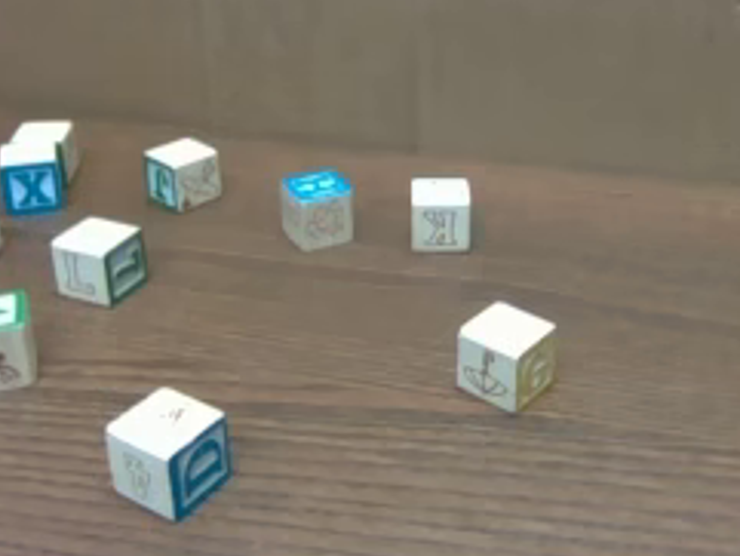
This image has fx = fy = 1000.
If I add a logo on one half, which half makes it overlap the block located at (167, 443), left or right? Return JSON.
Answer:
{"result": "left"}
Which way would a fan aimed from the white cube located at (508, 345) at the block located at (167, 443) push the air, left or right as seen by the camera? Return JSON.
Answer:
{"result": "left"}
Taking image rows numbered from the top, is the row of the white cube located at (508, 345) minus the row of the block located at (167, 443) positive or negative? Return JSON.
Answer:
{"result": "negative"}
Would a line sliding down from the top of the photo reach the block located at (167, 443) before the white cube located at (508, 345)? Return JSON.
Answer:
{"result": "no"}
